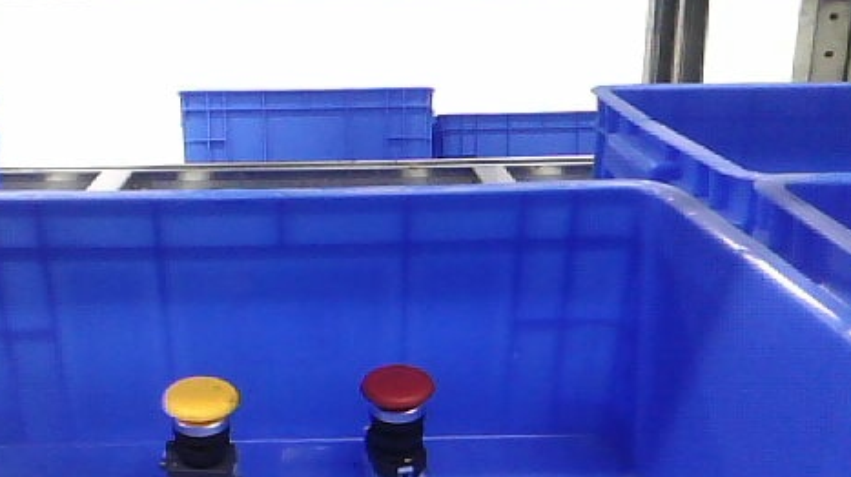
> Compared to 1.9 cm, is the yellow cap wider? Return a boolean.
True
> Could you tell me whether the red button would fit into a gap 8.2 cm wide? Return a boolean.
True
> How far back from the lens is the blue crate at (228,124) in centimetres?
152.6
> What distance separates the yellow cap from the camera in centimetres?
45.6
> Give the 3D distance separating the blue crate at (228,124) and the red button at (399,386). (in centimetres)
114.6
